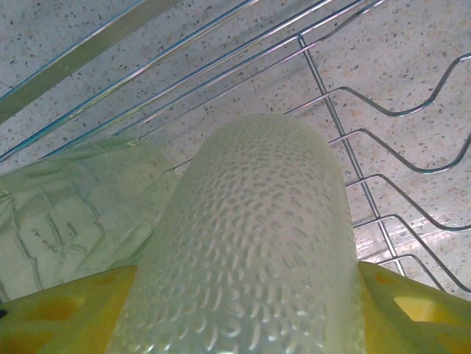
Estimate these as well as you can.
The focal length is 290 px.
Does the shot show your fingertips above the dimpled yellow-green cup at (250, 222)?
No.
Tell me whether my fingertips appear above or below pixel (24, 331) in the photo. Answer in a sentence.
The fingertips appear above pixel (24, 331) in the photo.
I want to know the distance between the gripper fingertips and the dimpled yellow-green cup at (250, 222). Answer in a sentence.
From the fingertips, the distance to the dimpled yellow-green cup at (250, 222) comes to 3.3 cm.
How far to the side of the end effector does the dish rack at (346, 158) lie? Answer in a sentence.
The arm's lateral step to align the jaws with the dish rack at (346, 158) is 7.9 cm right.
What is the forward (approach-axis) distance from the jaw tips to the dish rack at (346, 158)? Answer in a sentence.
The approach-axis offset between the TCP and the dish rack at (346, 158) is 12.9 cm.
